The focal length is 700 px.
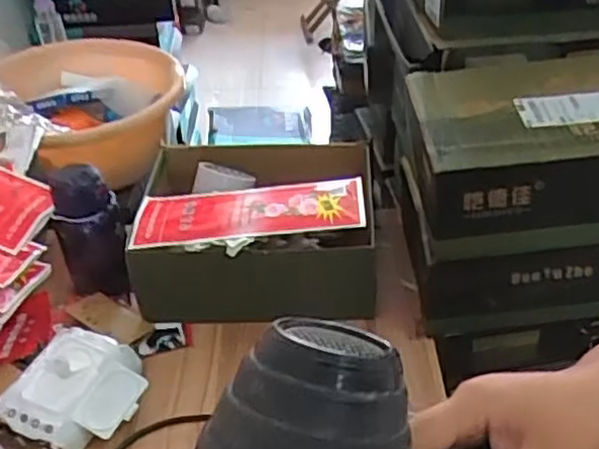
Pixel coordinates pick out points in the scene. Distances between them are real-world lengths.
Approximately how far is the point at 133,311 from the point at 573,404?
752 millimetres

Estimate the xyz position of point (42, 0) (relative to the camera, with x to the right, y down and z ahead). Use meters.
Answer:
(-0.544, -0.477, 1.583)

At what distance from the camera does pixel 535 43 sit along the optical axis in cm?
105.3

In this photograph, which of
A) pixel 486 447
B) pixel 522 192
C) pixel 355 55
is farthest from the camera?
pixel 355 55

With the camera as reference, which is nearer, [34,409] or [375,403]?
[375,403]

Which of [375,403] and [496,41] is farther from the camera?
[496,41]

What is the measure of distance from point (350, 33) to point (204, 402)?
1.326 meters

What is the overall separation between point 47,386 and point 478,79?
2.223 feet

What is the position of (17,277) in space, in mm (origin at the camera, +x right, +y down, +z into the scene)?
(-351, 68, 913)

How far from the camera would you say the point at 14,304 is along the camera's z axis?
0.900 meters

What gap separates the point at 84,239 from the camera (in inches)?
39.10

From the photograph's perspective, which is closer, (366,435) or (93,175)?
(366,435)

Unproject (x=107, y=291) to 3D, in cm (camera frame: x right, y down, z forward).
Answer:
(-27.4, 9.6, 103.4)

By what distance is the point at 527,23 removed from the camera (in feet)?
3.433

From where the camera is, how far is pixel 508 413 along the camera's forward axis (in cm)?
32.4

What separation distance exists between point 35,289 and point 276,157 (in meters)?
0.393

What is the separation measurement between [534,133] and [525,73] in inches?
7.16

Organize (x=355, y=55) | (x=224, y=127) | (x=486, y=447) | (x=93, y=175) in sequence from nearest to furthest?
(x=486, y=447), (x=93, y=175), (x=355, y=55), (x=224, y=127)

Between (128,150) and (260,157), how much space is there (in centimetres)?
32.7

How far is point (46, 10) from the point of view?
1610mm

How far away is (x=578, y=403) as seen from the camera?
0.330 meters

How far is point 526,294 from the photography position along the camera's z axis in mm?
881

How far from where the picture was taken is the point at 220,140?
212.6 centimetres
